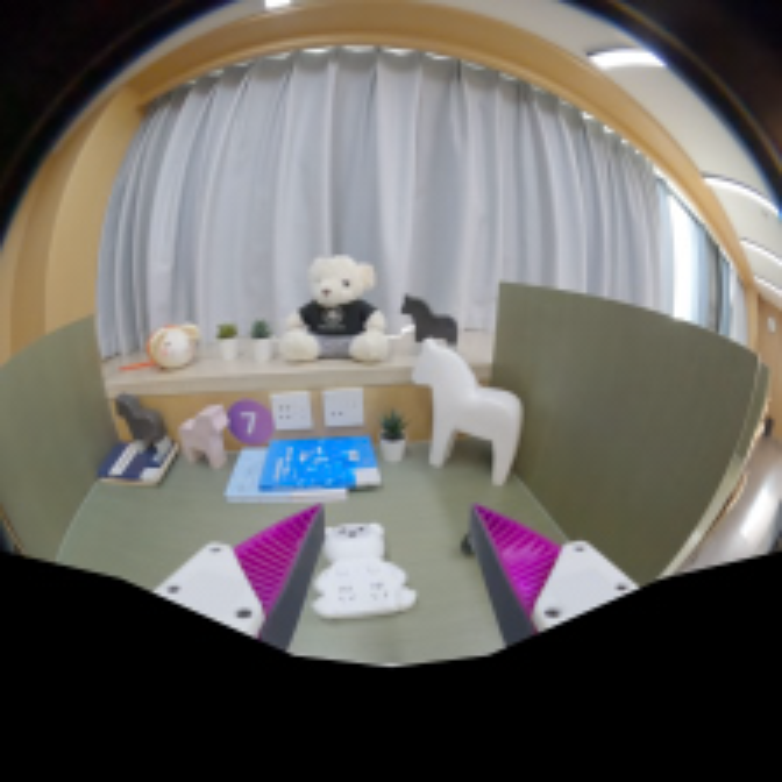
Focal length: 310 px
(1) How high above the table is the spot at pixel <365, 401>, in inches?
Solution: 4.6 inches
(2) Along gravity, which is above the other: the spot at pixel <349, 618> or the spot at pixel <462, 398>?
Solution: the spot at pixel <462, 398>
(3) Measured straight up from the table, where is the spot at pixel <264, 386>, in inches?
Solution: 6.5 inches
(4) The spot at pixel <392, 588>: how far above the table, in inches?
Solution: 1.5 inches
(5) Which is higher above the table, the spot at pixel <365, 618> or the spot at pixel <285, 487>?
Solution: the spot at pixel <285, 487>
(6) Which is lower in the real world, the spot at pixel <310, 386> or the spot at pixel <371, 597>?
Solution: the spot at pixel <371, 597>
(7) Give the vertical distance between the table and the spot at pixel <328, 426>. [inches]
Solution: 2.5 inches
